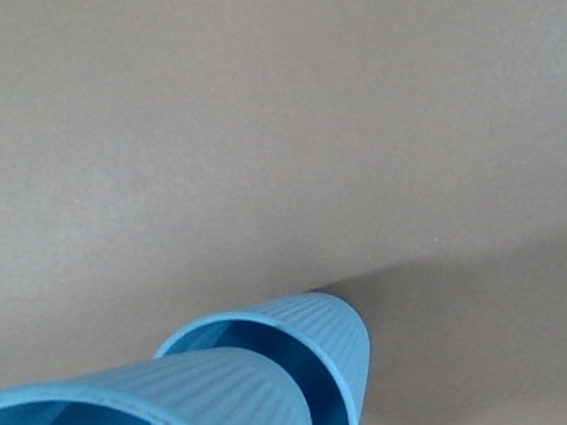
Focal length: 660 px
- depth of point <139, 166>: 35.4 centimeters
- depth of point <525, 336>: 30.1 centimeters
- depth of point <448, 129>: 30.4 centimeters
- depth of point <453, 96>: 30.2 centimeters
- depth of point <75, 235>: 37.0 centimeters
